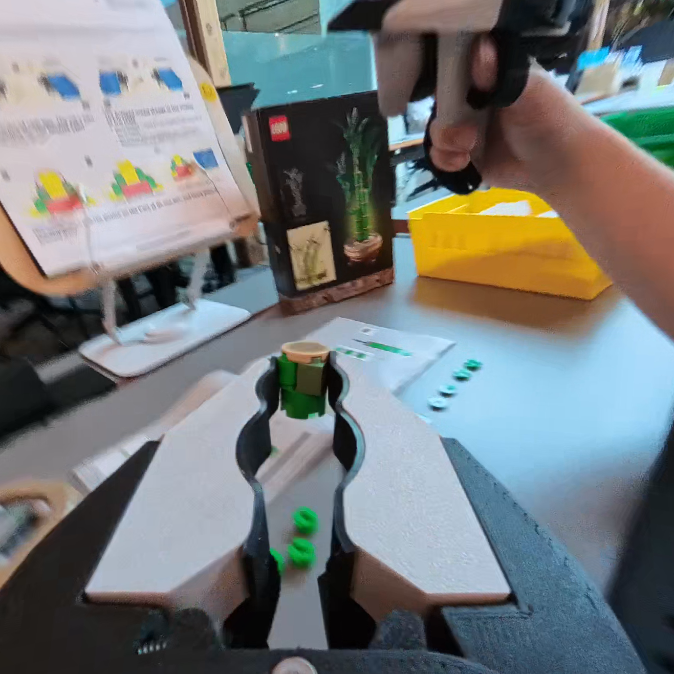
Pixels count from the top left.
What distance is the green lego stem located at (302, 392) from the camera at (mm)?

Around 130 millimeters.

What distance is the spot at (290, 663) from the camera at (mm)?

Around 46 millimeters.

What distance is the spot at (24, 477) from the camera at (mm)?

Around 349 millimeters.

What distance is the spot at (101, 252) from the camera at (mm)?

Around 463 millimeters.

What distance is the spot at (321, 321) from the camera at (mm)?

Around 608 millimeters.

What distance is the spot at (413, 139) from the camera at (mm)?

Around 3111 millimeters.

